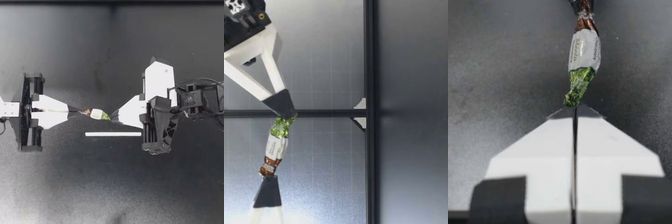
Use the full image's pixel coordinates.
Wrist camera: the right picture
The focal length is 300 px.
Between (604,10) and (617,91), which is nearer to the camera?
(617,91)

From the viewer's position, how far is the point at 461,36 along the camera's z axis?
0.488m

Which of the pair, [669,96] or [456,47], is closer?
[669,96]

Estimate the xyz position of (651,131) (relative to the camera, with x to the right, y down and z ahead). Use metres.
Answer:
(0.115, 0.025, 0.370)

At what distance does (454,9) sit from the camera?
513mm

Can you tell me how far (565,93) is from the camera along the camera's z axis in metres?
0.413

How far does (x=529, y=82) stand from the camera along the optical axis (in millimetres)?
431

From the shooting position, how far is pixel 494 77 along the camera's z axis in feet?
1.458

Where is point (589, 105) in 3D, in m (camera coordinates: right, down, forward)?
(0.039, -0.008, 0.399)

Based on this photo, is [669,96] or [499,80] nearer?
[669,96]

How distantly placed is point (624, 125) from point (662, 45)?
0.134 m

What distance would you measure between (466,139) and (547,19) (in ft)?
0.728

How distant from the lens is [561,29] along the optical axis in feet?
1.511

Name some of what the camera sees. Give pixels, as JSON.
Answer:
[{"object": "candy", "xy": [584, 52]}]

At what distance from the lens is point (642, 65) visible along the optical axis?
1.347 ft

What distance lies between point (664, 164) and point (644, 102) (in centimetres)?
8.4

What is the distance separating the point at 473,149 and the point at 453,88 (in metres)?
0.106

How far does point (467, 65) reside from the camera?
46.2 cm
